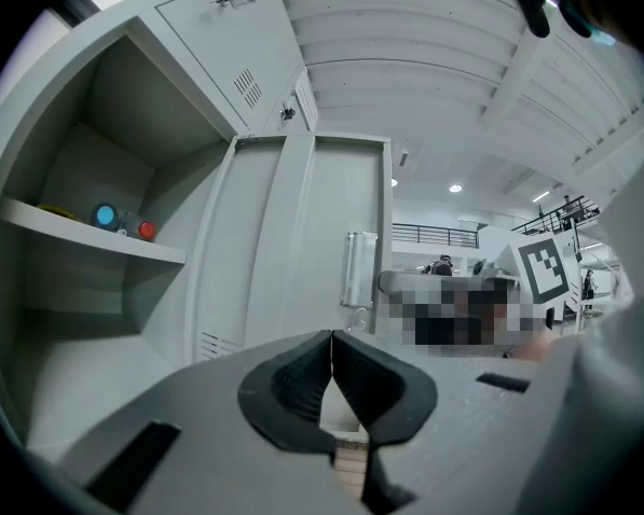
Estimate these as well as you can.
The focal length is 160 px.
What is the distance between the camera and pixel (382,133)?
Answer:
About 133.2 cm.
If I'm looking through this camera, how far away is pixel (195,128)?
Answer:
About 20.7 cm.
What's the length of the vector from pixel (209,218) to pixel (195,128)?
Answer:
About 19.3 cm.
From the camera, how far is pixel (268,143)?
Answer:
About 22.9 cm.
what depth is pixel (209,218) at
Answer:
About 20.7 cm.
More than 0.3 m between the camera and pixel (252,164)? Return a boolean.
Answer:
False
